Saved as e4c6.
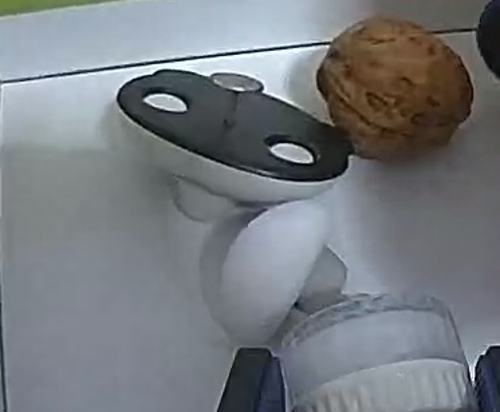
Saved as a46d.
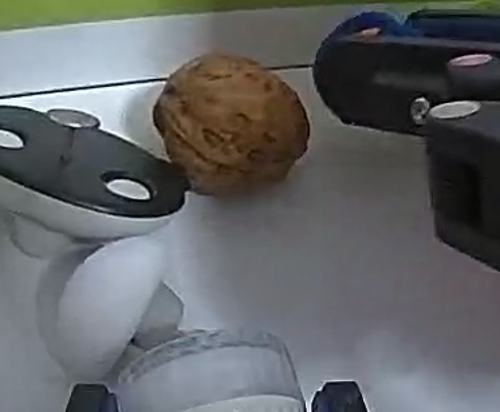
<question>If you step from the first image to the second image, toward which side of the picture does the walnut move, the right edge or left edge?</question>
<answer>Left edge</answer>
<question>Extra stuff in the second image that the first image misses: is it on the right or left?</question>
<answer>Right</answer>
